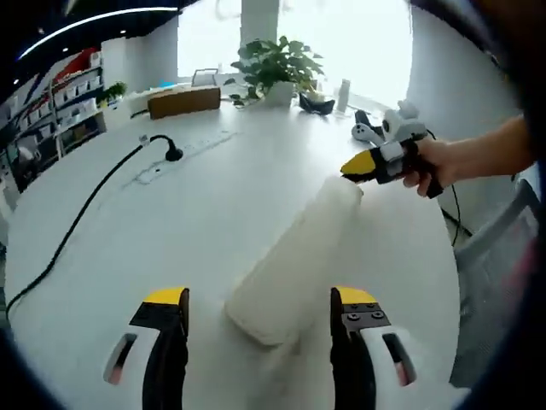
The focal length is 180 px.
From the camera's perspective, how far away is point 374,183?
13.05 inches

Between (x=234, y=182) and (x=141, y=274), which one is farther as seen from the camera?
(x=234, y=182)

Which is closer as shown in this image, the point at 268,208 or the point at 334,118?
the point at 268,208

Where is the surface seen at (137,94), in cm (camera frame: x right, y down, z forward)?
(-220.4, -192.4, 205.7)

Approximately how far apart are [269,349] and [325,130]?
62.1 cm

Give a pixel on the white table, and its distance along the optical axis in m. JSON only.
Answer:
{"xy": [171, 231], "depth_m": 0.197}

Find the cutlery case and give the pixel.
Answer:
(294, 260)

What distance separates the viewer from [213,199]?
24.6 centimetres

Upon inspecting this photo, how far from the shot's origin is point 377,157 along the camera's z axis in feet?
0.68

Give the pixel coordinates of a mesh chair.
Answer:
(503, 256)

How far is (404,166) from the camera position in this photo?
19.9cm

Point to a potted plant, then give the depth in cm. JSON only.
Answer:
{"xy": [277, 64], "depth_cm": 60.4}

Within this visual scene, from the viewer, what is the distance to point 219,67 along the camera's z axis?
2.47 meters

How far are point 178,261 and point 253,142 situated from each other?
1.056 feet

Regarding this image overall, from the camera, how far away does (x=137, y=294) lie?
0.431ft

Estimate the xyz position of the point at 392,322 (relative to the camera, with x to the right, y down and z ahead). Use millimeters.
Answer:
(137, 126, 130)

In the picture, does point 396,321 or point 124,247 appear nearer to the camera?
point 396,321

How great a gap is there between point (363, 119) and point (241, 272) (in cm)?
72.0

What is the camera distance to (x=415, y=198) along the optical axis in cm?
31.7

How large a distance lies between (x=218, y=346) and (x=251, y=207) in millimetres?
174

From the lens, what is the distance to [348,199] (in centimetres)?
21.5
